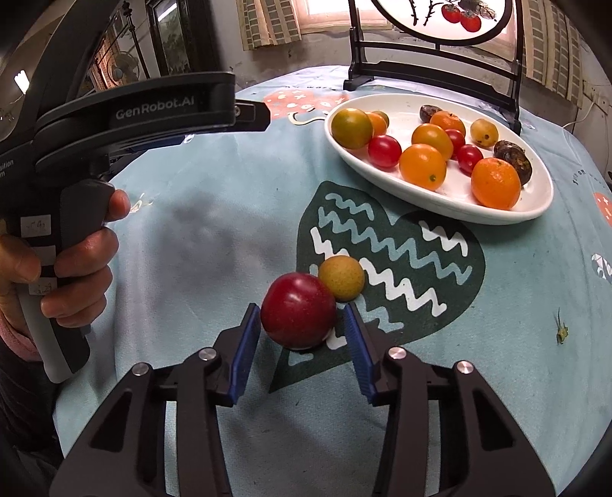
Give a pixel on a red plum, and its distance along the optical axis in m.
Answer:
[298,311], 0.102 m

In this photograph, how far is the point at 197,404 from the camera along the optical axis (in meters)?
0.051

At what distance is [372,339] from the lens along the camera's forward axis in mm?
88

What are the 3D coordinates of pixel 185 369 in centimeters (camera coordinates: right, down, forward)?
(-3.9, 4.0, 6.4)

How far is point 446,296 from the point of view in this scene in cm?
12.3

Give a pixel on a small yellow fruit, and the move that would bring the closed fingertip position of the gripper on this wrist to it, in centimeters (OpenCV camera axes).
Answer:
(341, 278), offset (1.9, -2.1, -0.6)

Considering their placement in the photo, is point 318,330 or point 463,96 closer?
point 318,330

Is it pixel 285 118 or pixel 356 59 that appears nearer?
pixel 285 118

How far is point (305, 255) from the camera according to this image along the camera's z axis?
16.0 centimetres

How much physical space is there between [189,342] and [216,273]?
0.178ft

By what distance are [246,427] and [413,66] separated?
578 millimetres

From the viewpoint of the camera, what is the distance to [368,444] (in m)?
0.082

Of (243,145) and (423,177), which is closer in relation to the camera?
(423,177)

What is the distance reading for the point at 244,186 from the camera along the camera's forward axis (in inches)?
8.61

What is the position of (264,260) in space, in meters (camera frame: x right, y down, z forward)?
(-0.027, 0.007, 0.163)

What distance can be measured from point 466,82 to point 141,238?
581 mm

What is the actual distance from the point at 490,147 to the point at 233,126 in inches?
11.67

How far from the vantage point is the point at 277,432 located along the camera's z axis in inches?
3.65

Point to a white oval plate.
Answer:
(535,207)

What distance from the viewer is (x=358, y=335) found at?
91mm
